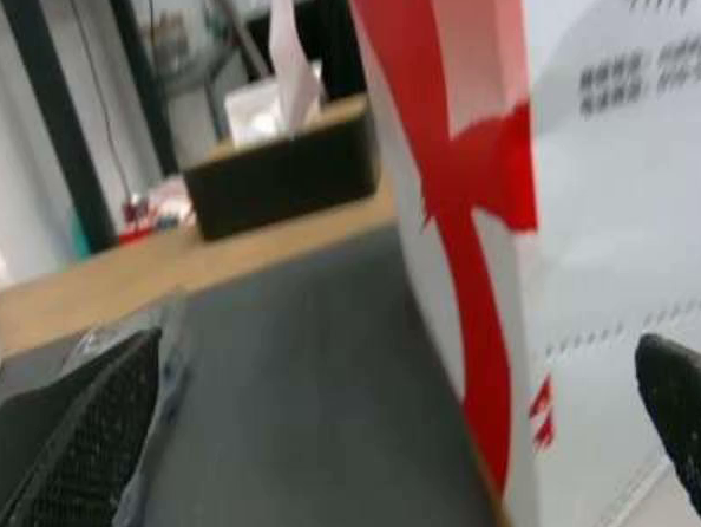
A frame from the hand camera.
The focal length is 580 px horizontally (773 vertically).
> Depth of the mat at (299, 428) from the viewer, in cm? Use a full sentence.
The distance from the camera to the mat at (299, 428) is 37.3cm.
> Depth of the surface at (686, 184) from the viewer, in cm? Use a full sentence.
The distance from the camera to the surface at (686, 184) is 16.4cm.
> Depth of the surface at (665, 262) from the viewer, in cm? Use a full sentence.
The distance from the camera to the surface at (665, 262) is 17.3cm.
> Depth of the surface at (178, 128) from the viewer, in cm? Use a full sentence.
The distance from the camera to the surface at (178, 128) is 168.3cm.
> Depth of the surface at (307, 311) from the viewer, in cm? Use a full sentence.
The distance from the camera to the surface at (307, 311) is 50.0cm.
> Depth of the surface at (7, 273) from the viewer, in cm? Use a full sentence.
The distance from the camera to the surface at (7, 273) is 83.8cm.
